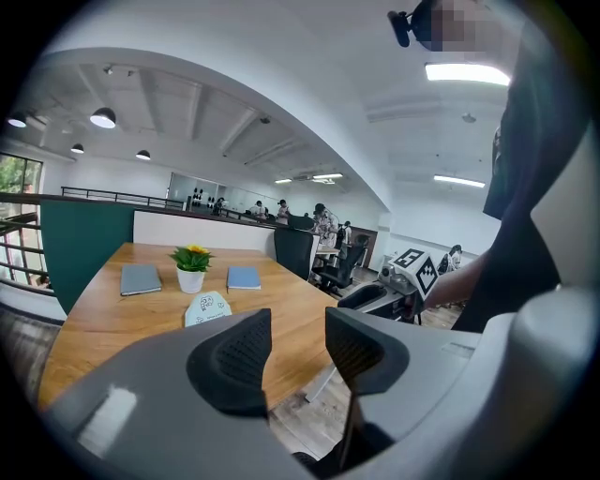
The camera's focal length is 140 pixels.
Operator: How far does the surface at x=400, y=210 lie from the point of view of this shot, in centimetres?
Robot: It's about 387.4 centimetres away.
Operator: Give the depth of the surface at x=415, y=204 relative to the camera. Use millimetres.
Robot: The surface at x=415, y=204 sits about 3534 millimetres away.
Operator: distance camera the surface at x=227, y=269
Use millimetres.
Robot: 704 millimetres from the camera.
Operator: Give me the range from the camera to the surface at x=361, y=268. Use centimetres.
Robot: 462.1 centimetres, roughly.
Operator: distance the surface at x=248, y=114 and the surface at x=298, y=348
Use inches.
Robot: It comes to 170.4 inches.
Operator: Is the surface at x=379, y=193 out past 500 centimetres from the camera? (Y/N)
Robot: N
